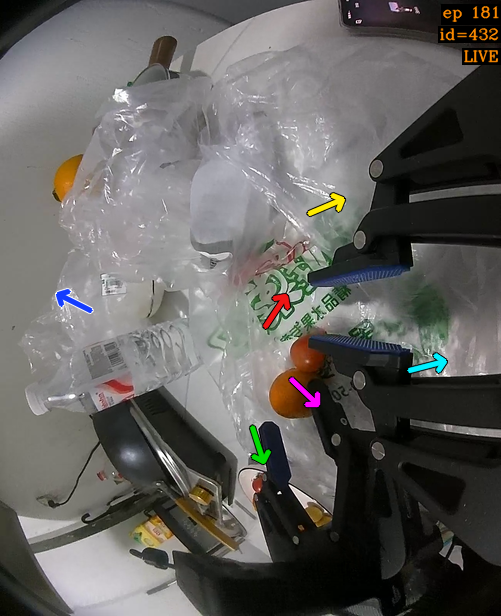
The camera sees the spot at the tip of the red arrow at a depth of 7.4 inches.
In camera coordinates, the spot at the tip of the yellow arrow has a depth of 5.1 inches.
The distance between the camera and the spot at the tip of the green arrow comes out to 7.1 inches.
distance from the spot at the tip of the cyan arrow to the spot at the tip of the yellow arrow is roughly 4.8 inches
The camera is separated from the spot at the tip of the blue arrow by 9.3 inches.
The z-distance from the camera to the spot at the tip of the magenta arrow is 5.4 inches.
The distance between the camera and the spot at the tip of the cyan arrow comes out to 4.4 inches.
